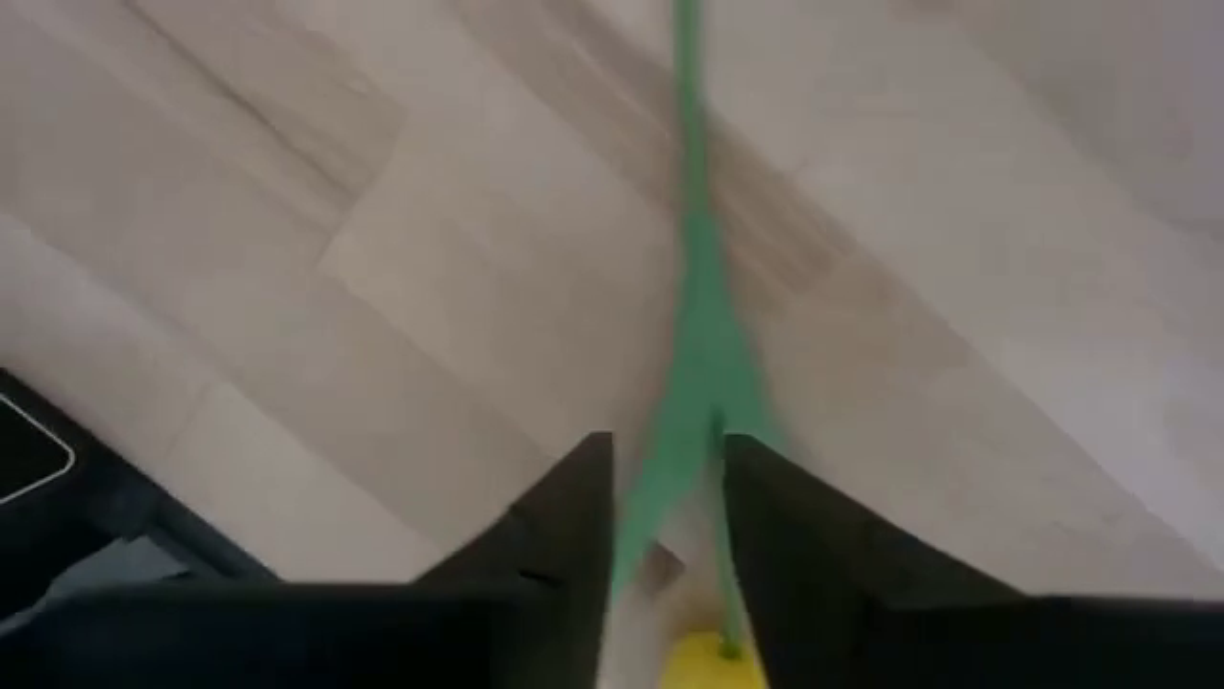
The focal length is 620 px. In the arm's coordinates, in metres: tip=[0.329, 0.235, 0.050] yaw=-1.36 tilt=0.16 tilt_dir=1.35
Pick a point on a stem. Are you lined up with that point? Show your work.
Stem: pixel (693, 364)
Spot straight below the gripper: (685, 360)
Error right in the image ~ 0.002 m
Error up in the image ~ -0.001 m
Image right, in the arm's axes = (cos(yaw), sin(yaw)) = (cos(-1.36), sin(-1.36)) = (0.209, -0.978)
Image up, in the arm's axes = (-sin(yaw), cos(yaw)) = (0.978, 0.209)
Move = error right * image right + error up * image up = 0.002 * (0.209, -0.978) + (-0.001) * (0.978, 0.209) = (-0.001, -0.002) m
Target = tip + move = (0.329, 0.235) + (-0.001, -0.002) = (0.328, 0.233) m
Length of the move = sqrt((-0.001)**2 + (-0.002)**2) = 0.002 m
Lined up (within 0.02 m)? 0.002 < 0.02, so yes
